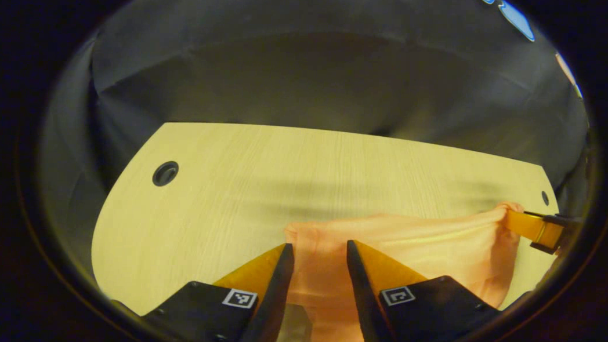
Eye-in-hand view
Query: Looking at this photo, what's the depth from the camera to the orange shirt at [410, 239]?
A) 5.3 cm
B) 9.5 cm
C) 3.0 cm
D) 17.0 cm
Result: D) 17.0 cm
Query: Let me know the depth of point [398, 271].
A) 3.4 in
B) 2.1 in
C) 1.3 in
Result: A) 3.4 in
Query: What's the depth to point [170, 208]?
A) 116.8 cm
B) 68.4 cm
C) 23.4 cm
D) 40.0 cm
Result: C) 23.4 cm
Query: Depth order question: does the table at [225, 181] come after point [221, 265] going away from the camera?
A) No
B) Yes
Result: B) Yes
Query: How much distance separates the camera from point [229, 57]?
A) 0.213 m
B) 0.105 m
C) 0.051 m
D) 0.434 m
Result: A) 0.213 m
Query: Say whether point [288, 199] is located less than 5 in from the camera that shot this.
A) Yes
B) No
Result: B) No
